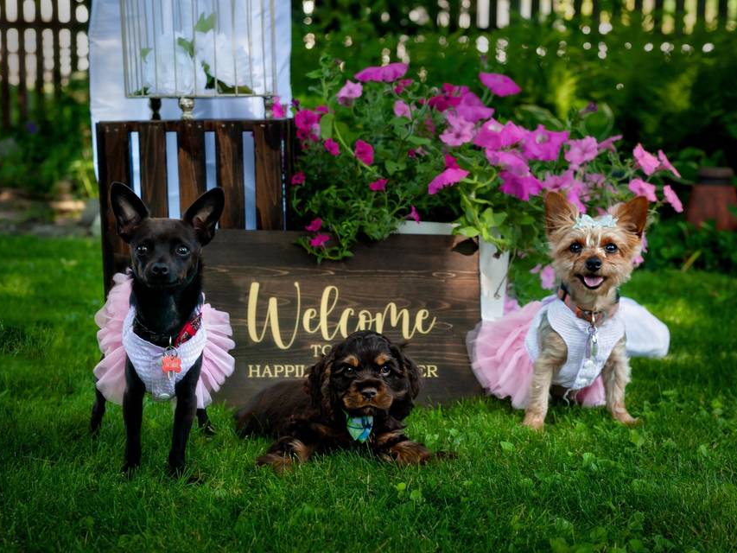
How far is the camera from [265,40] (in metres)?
4.15

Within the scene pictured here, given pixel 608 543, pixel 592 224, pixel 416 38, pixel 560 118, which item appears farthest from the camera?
pixel 416 38

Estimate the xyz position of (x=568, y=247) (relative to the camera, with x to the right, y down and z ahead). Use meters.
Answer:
(0.81, -0.12, 3.65)

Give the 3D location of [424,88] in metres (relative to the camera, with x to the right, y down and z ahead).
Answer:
(0.27, -0.90, 4.31)

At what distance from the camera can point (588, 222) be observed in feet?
11.8

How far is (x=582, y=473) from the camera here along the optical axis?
3.03 m

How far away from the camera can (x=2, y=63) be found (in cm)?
1053

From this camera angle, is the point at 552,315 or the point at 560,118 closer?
the point at 552,315

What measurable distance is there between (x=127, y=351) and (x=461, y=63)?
543 cm

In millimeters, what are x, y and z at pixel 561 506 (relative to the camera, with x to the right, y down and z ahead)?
(602, 719, 2813)

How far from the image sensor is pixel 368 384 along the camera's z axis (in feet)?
9.88

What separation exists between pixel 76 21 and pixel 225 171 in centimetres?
779

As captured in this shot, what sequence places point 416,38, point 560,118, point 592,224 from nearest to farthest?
1. point 592,224
2. point 560,118
3. point 416,38

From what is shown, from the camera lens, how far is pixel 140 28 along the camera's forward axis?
3823 millimetres

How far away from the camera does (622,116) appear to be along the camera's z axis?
7.57 metres

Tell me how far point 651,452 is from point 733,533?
75 cm

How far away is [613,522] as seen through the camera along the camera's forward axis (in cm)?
269

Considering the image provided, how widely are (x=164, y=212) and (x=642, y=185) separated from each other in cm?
215

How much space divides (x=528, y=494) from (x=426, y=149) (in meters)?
1.85

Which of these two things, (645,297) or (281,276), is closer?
(281,276)

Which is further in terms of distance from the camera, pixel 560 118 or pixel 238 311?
pixel 560 118

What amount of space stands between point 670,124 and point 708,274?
1335mm

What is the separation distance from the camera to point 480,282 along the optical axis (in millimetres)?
4183
